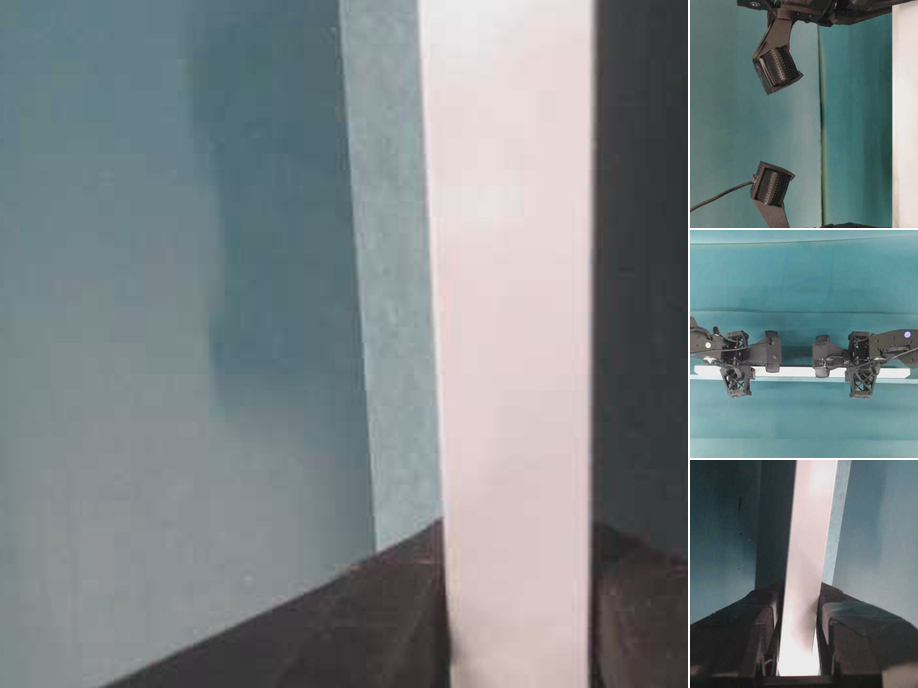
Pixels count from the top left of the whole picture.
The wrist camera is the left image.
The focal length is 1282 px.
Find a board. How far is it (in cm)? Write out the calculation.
Position in the image: (509, 391)
Opposite edges: (440, 458), (589, 458)
Span in pixels = 589 - 440 = 149 px
Actual span ~ 1.4 cm
Depth = focal length * actual span / span in pixels = 1282 * 1.4 / 149 = 12.0 cm
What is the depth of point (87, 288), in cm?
17.3
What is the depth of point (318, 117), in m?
0.163
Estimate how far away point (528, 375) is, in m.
0.121
